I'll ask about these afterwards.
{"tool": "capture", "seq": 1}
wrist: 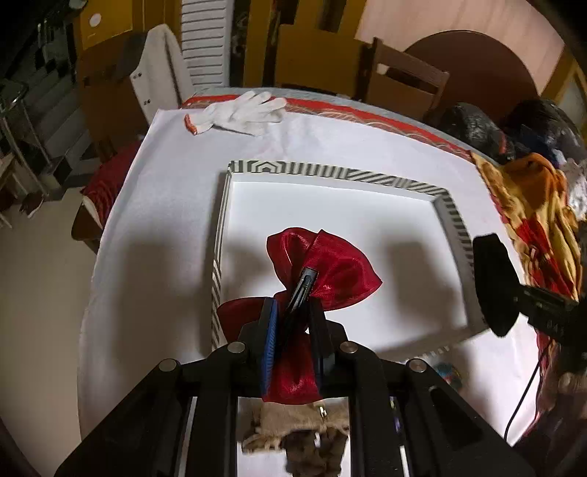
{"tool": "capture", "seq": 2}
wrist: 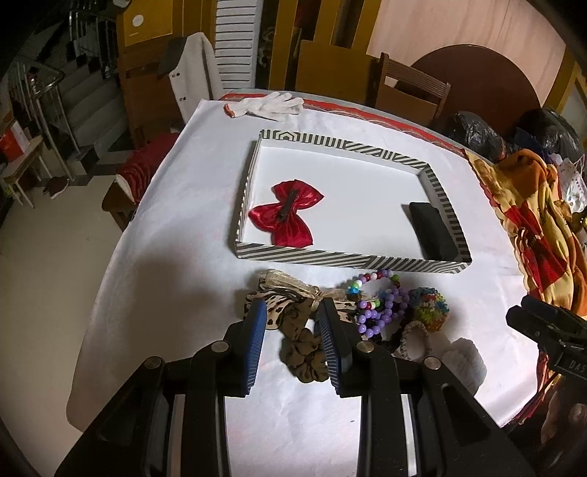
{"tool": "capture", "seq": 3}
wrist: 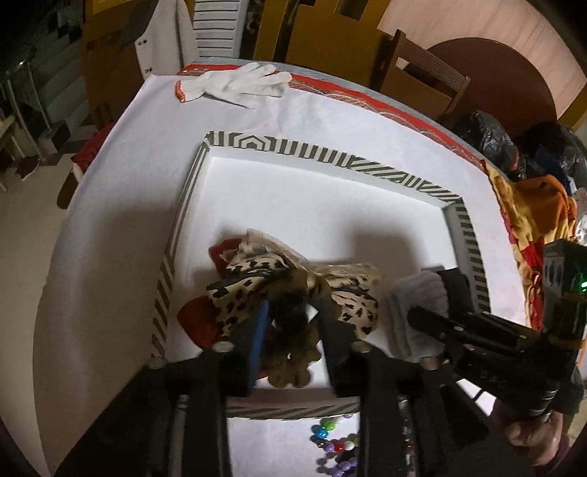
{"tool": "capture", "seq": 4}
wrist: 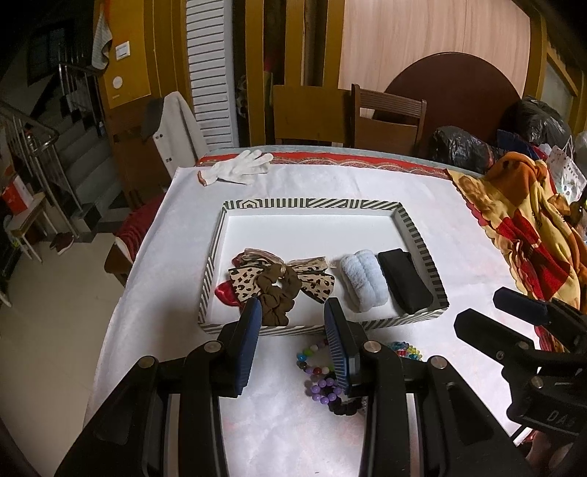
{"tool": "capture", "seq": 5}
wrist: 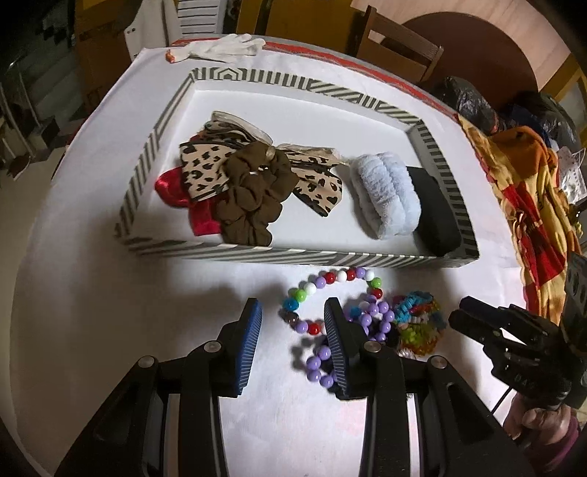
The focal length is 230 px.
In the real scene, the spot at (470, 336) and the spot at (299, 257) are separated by 16.1 cm, point to point.
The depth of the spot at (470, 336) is 13.4 cm.
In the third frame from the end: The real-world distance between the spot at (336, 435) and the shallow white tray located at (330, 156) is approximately 26.2 cm.
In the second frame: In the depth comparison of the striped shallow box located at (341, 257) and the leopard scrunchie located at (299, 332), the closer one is the leopard scrunchie.
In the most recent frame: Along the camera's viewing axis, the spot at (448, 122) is 41.0 cm out.
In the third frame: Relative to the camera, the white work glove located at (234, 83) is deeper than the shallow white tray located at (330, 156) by 6.0 cm.
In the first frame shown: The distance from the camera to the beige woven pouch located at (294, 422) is 13.7 cm.
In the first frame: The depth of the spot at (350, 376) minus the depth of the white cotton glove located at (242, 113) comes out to -27.8 cm.
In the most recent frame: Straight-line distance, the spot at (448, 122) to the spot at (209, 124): 57.3 cm.
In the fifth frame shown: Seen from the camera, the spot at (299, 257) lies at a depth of 14.9 cm.
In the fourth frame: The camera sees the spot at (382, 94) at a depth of 76.9 cm.
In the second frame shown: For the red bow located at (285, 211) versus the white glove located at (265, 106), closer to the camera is the red bow.
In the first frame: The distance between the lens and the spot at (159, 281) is 20.1 cm.
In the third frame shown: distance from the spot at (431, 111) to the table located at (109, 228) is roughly 107.2 cm
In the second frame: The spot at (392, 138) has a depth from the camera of 47.8 cm.
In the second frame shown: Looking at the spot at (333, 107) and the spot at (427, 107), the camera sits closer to the spot at (333, 107).
